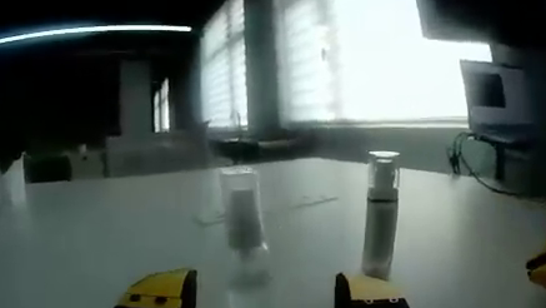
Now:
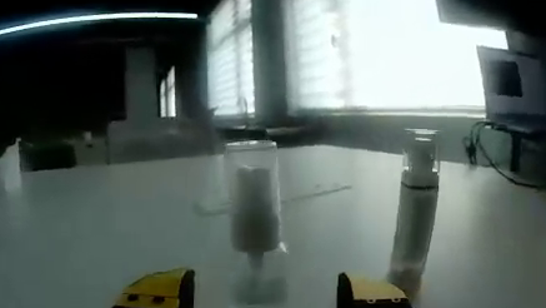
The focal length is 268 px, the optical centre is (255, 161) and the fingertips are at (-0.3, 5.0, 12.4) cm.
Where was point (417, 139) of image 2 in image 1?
[379, 161]
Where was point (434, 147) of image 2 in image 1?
[394, 166]
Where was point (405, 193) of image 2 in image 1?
[369, 206]
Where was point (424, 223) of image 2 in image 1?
[386, 233]
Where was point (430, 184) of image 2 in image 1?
[391, 198]
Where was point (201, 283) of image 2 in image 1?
[203, 283]
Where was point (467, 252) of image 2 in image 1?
[451, 259]
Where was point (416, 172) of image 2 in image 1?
[379, 188]
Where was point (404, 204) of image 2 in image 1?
[369, 216]
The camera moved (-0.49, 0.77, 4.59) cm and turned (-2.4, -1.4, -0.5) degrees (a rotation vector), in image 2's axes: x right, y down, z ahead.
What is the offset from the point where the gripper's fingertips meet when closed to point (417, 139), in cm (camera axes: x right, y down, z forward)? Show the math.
In image 1: (379, 161)
Lens distortion: too large to triangulate
Depth by eye ≈ 17.1 cm
Right of the camera ≈ 12.0 cm
Down from the camera ≈ -1.6 cm
From the fingertips = (right, down, depth) − fingertips = (12.0, -1.6, 17.1) − (-0.3, 5.0, 12.4) = (12.3, -6.6, 4.7) cm
Between the fingers? no
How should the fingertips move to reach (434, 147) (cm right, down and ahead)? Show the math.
In image 1: (394, 166)
Lens distortion: too large to triangulate
Depth by eye ≈ 16.9 cm
Right of the camera ≈ 13.5 cm
Down from the camera ≈ -1.1 cm
From the fingertips = (right, down, depth) − fingertips = (13.5, -1.1, 16.9) − (-0.3, 5.0, 12.4) = (13.8, -6.1, 4.5) cm
Between the fingers? no
